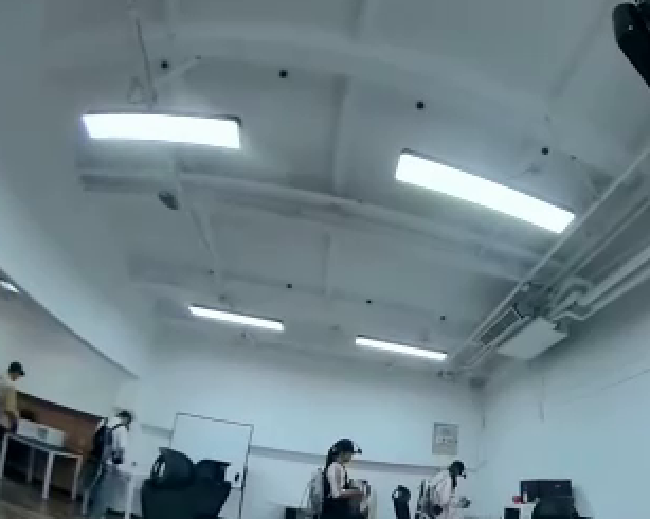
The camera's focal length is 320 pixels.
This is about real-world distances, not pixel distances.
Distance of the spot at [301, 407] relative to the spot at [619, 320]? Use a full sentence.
Going straight from the spot at [619, 320] to the spot at [301, 407] covers 4.70 metres.

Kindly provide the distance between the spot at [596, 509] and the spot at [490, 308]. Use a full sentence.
distance from the spot at [596, 509] to the spot at [490, 308] is roughly 2.87 metres

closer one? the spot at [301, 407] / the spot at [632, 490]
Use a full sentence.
Of the spot at [301, 407] and the spot at [632, 490], the shallower in depth is the spot at [632, 490].

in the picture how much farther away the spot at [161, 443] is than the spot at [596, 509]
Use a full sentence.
The spot at [161, 443] sits deeper in the scene than the spot at [596, 509], by 3.08 metres.

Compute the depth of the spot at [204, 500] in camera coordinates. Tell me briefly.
The depth at the spot at [204, 500] is 2.01 metres.

